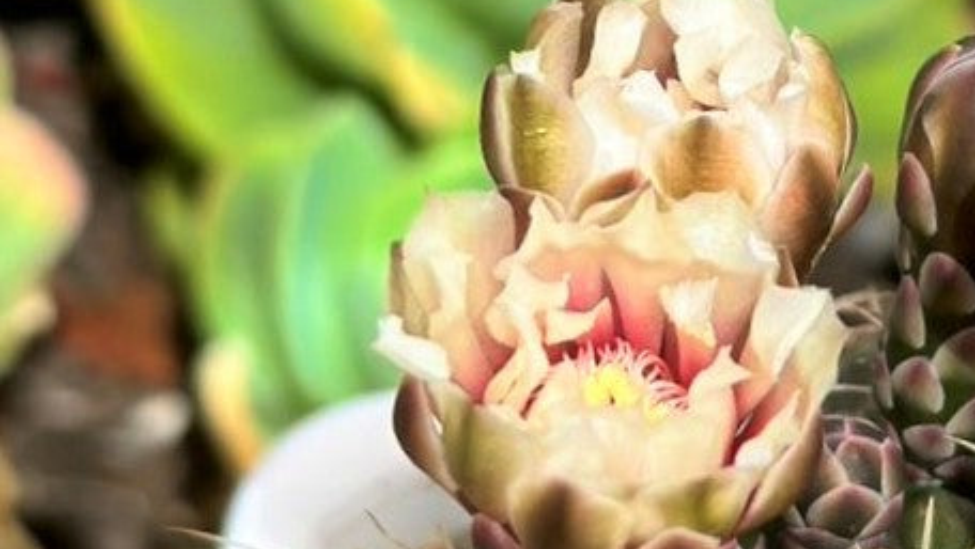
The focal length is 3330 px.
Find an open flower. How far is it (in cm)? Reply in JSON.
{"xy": [608, 381], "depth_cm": 16.8}
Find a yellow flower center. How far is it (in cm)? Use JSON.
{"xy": [614, 381], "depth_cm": 16.8}
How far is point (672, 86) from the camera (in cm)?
17.7
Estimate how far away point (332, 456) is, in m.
0.261
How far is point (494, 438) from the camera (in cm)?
16.2
